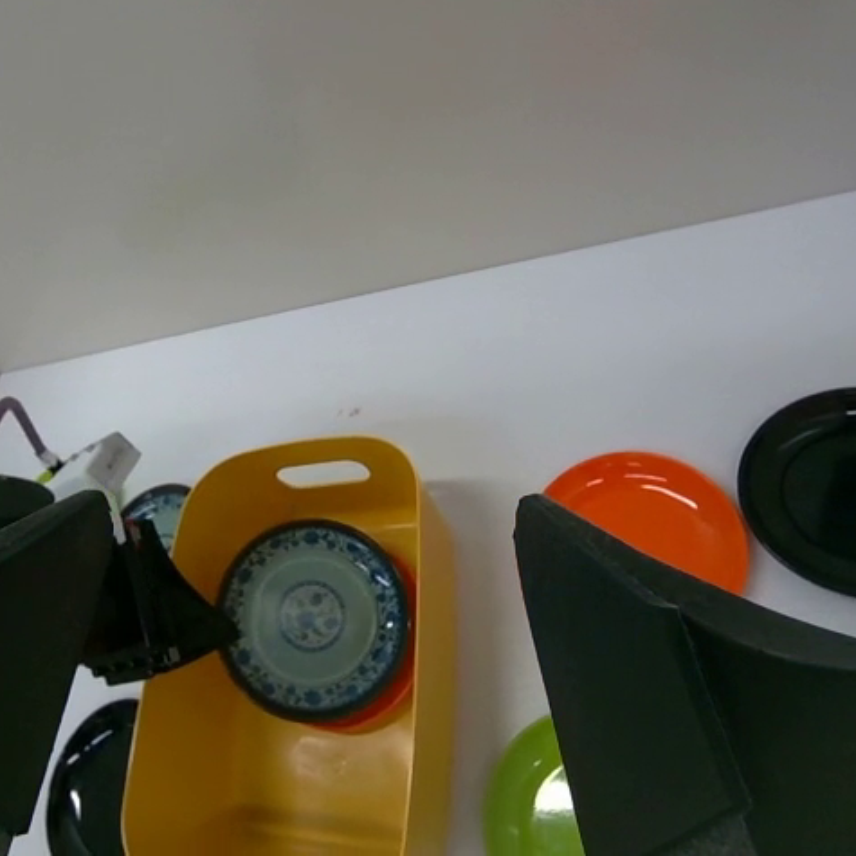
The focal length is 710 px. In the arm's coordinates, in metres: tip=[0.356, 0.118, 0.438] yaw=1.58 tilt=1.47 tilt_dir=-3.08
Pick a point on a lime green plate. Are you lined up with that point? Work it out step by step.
Lime green plate: pixel (530, 820)
Going straight down, the gripper lands at: (617, 760)
Gap right in the picture ≈ -0.059 m
Gap up in the picture ≈ -0.033 m
Picture right, in the arm's axes = (cos(yaw), sin(yaw)) = (cos(1.58), sin(1.58)) = (-0.009, 1.000)
Picture up, in the arm's axes = (-sin(yaw), cos(yaw)) = (-1.000, -0.009)
Move = gap right × picture right + gap up × picture up = -0.059 × (-0.009, 1.000) + (-0.033) × (-1.000, -0.009) = (0.034, -0.059) m
Target = tip + move = (0.356, 0.118) + (0.034, -0.059) = (0.390, 0.059) m
Length of the move = √(0.034² + (-0.059)²) = 0.068 m
Lined up (within 0.02 m)? 0.068 ≥ 0.02, so no
